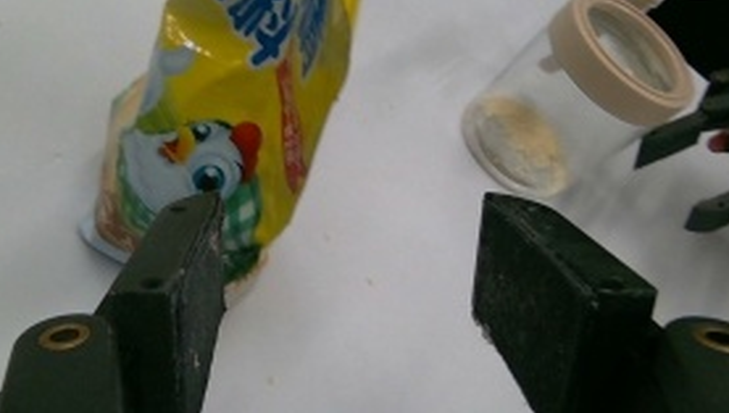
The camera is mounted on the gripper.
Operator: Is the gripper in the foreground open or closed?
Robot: Open
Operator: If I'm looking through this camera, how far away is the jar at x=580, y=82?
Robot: 29.8 centimeters
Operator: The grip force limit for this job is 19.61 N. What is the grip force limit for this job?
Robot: The grip force limit is 19.61 N.
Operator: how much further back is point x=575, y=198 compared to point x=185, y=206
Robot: 28.6 centimeters
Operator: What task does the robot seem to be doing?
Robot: Possibly handling a bag and a jar
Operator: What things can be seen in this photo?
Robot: A yellow bag with a cartoon bird on it, a clear jar with a beige lid, and dark gripper jaws over a white surface.
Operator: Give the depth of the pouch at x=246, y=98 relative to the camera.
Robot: 16.1 centimeters
